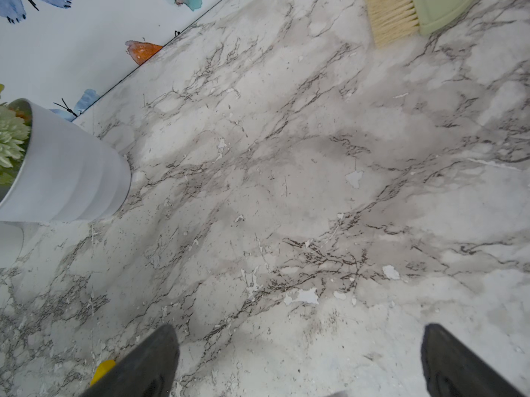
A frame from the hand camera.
Which way is the green hand brush at pixel <412, 4>, left or right of the gripper jaws?
It's right for the green hand brush at pixel <412, 4>.
How far in front of the end effector tip, along its axis, is the green hand brush at pixel <412, 4>? Report lengths in mm.
222 mm in the pointing direction.
Teleop check: in the wrist view, should I jog up or down to line up with the green hand brush at pixel <412, 4>, and how far? Report lengths in mm.
Around 134 mm up, I think.
